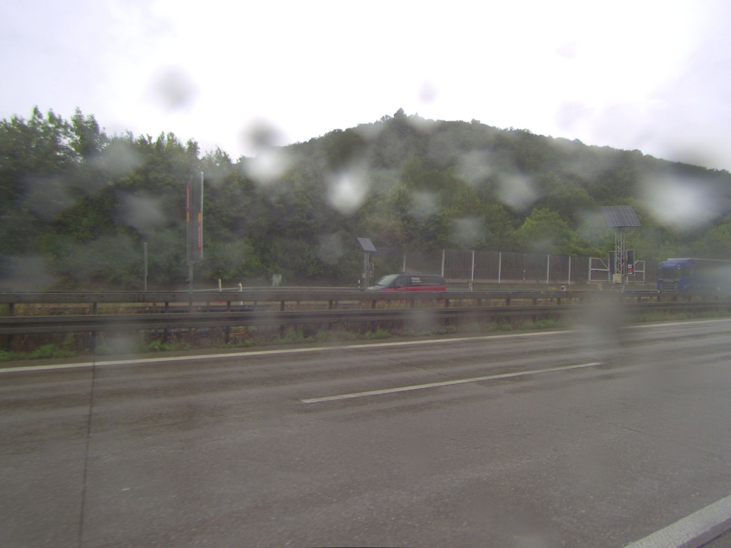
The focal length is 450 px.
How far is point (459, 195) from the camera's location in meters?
50.5

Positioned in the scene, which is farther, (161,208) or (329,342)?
(161,208)

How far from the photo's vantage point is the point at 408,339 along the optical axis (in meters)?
10.9

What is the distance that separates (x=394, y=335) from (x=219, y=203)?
2923 cm

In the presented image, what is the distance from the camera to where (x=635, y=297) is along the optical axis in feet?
63.6

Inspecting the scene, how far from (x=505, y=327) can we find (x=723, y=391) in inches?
307

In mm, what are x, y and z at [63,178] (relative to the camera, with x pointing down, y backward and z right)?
(-6420, -31240, -21112)

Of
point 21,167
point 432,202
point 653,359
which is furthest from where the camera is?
point 432,202

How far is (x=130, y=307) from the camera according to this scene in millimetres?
9703

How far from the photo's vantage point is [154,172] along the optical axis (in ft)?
107

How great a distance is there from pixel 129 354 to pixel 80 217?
88.2 ft

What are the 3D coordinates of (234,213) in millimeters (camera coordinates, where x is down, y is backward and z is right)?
(-4782, -37014, -10821)

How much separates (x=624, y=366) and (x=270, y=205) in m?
32.8

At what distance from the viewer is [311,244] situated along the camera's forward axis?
39112 mm

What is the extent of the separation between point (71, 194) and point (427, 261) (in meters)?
30.8

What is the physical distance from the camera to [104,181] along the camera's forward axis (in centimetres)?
3047

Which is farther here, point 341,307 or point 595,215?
point 595,215

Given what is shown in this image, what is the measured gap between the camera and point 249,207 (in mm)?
37704

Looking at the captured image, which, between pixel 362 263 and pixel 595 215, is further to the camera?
pixel 595 215

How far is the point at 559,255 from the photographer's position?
55.3 metres

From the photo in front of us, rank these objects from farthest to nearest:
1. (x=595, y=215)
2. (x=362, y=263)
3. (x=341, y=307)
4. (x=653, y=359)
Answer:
1. (x=595, y=215)
2. (x=362, y=263)
3. (x=341, y=307)
4. (x=653, y=359)

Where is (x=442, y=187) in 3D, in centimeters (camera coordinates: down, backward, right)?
(-1335, -7233, 1230)

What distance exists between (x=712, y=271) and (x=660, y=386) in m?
42.0
